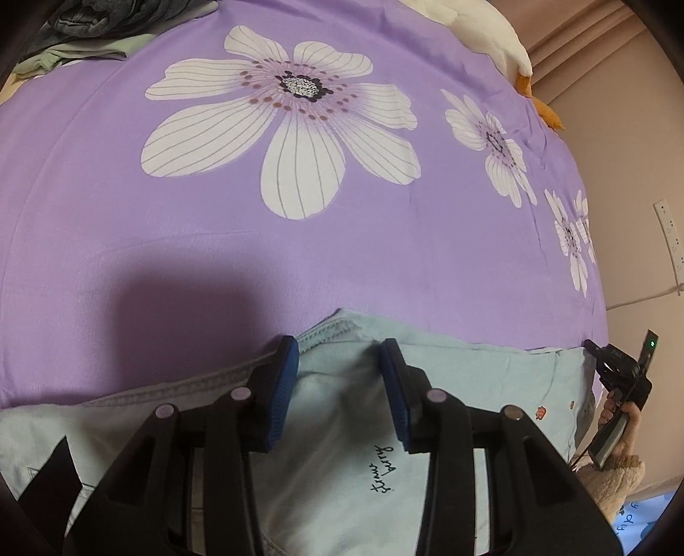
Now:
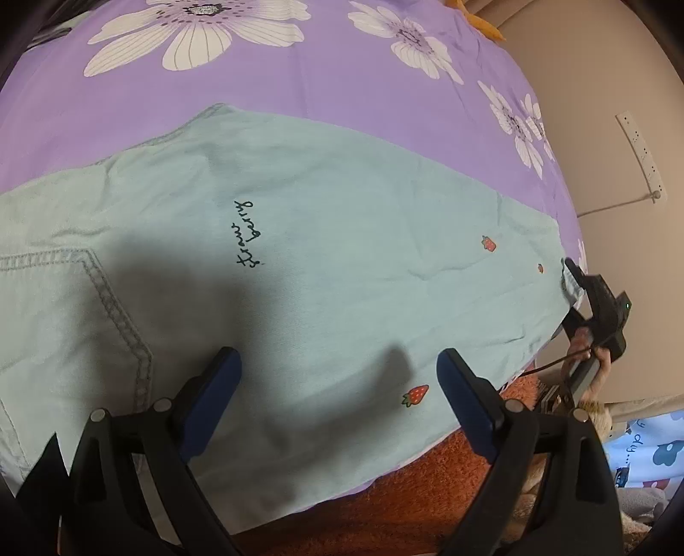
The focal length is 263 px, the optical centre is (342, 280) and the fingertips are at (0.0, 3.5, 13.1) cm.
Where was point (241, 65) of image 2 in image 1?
[358, 209]
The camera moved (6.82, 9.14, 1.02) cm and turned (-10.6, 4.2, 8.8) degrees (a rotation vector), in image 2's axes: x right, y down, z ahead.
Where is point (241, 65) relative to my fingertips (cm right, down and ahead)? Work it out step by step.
Same point in image 1: (358, 209)
Lens distortion: too large to triangulate
Depth ~ 13.0 cm
Right of the camera ~ -7.3 cm
Down from the camera ~ -15.3 cm
Offset = (right, down, depth) - fingertips = (-7.3, -15.3, 13.0) - (0.0, 3.5, 13.1) = (-7.3, -18.8, -0.1) cm
Would the fingertips close on that exact spot? no
